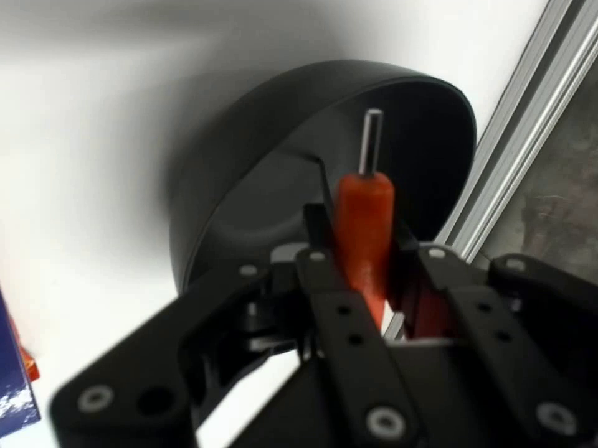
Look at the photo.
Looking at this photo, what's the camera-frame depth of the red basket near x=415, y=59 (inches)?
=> no red basket visible
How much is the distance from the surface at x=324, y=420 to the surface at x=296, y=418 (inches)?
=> 0.2
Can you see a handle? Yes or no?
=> yes
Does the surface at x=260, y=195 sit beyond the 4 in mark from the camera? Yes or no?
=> yes
